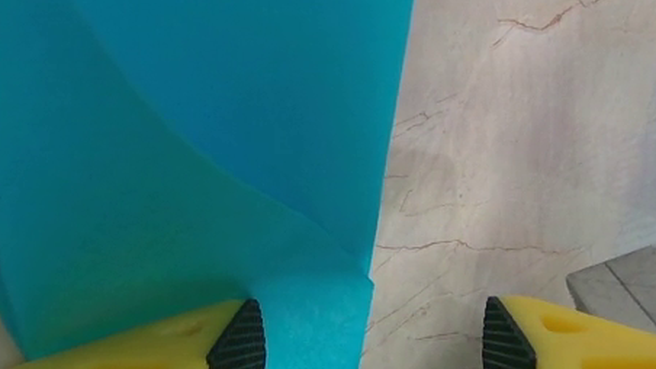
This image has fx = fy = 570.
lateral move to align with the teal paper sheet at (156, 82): Left by 1.1 in
